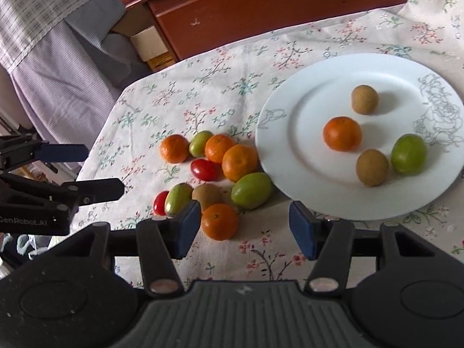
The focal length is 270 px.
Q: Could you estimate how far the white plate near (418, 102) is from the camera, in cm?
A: 22.2 cm
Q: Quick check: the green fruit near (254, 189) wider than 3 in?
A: no
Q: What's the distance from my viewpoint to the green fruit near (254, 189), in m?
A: 0.210 m
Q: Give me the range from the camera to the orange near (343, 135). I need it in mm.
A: 206 mm
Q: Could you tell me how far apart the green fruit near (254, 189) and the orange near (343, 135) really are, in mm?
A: 83 mm
